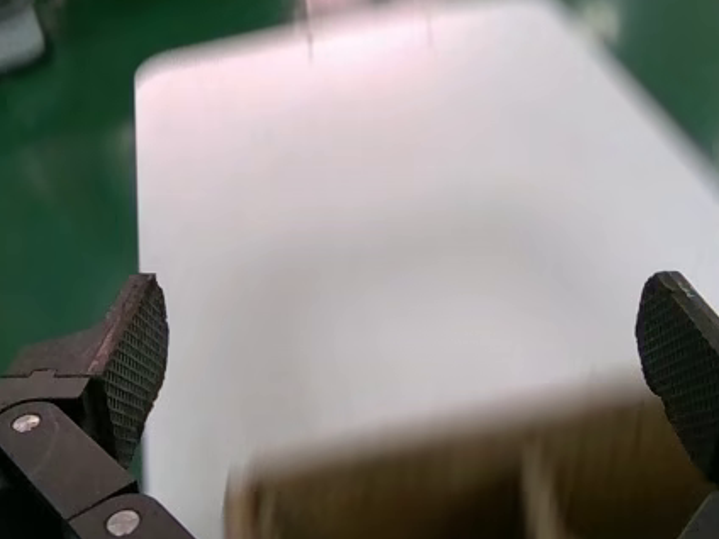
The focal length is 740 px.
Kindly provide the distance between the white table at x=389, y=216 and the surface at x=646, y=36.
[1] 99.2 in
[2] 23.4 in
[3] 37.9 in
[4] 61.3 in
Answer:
4
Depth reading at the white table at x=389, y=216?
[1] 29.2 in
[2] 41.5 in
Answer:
1
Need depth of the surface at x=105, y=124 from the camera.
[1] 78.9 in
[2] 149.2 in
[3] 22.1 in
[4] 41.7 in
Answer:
1
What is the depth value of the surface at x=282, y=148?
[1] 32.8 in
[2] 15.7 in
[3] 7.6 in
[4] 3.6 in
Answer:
1
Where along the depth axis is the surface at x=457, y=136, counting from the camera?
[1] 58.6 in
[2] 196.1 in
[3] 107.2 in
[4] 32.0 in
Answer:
4
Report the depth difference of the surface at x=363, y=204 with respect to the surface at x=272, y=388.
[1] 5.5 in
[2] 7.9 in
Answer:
1
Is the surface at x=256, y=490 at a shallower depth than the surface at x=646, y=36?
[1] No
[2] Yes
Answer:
2
